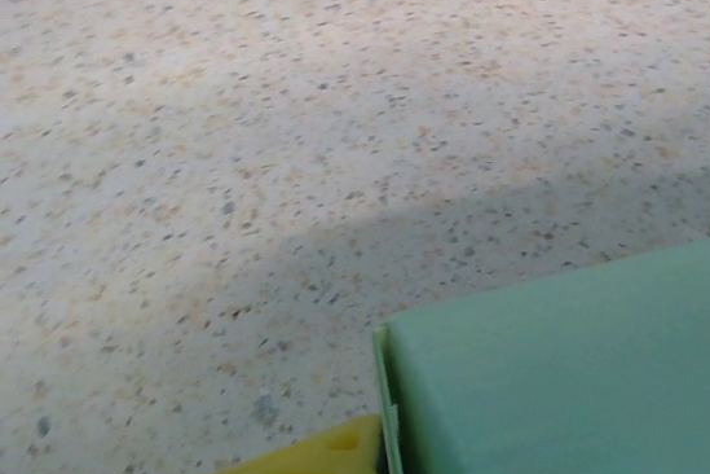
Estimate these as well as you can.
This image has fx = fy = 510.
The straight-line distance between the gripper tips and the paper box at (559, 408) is 38 mm.
